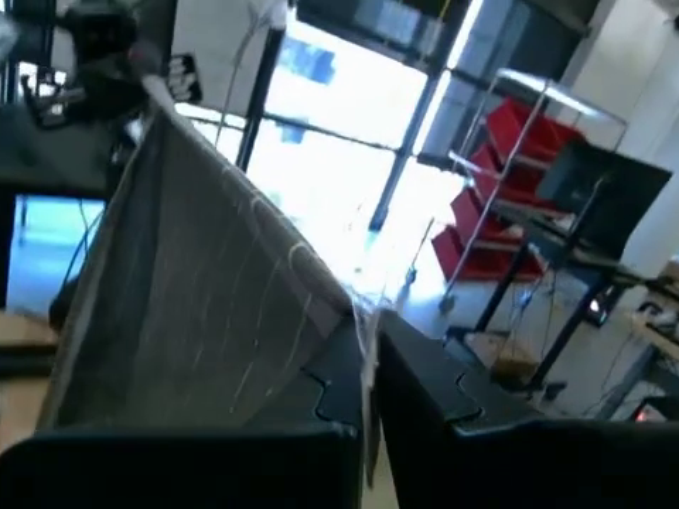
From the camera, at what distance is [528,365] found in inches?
108.16

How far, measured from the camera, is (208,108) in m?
2.976

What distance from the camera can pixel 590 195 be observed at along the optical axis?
2334 mm

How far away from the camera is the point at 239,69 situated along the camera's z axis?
3.013 m

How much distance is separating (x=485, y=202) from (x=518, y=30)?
1991 millimetres

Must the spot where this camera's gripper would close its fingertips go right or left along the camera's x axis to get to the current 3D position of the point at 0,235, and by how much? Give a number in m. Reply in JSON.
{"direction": "left", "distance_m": 0.746}

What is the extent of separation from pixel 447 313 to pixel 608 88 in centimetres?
294.4

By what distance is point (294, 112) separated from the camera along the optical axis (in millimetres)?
3567

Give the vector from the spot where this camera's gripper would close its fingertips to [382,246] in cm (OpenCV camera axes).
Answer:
(39.4, -9.1, 422.5)

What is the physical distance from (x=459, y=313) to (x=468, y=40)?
2366mm

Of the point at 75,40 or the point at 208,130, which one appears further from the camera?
the point at 208,130

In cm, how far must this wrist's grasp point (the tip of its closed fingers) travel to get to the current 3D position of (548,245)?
260.3

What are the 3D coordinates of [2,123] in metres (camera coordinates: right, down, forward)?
(-0.823, -0.319, 1.089)

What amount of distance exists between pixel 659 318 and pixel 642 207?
55.8 centimetres

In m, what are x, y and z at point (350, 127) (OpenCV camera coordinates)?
(0.087, -1.067, 3.880)

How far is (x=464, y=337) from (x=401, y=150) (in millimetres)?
1958

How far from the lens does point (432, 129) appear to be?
427.5 centimetres

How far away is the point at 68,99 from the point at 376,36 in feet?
11.452

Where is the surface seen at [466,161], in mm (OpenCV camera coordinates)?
(907, -665, 3321)

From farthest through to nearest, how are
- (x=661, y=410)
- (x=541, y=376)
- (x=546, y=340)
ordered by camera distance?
(x=546, y=340), (x=541, y=376), (x=661, y=410)

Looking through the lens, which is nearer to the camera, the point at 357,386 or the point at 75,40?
the point at 357,386

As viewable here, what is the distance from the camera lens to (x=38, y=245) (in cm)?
234.7

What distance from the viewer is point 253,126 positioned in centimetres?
335.2

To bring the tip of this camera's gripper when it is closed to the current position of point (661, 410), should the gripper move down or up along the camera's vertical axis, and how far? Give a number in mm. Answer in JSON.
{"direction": "down", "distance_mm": 769}

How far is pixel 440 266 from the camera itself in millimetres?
3643

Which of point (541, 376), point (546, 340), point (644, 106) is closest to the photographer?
point (541, 376)

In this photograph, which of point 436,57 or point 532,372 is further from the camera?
point 436,57
